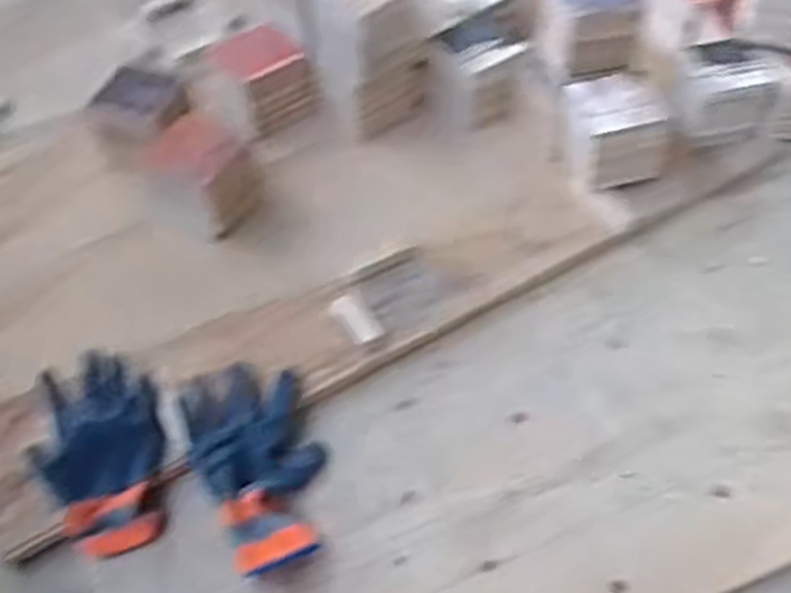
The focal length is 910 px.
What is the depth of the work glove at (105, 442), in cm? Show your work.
Edge pixels: (96, 351), (96, 558)
Real size: about 17.2 cm
Apparent size = 558 - 351 = 207 px
Depth = focal length * real size / apparent size = 910 * 17.2 / 207 = 75.6 cm
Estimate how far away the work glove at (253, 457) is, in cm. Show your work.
Edge pixels: (224, 367), (297, 561)
Real size: about 17.9 cm
Apparent size = sqrt((297 - 224)^2 + (561 - 367)^2) = 207 px
Depth = focal length * real size / apparent size = 910 * 17.9 / 207 = 78.7 cm
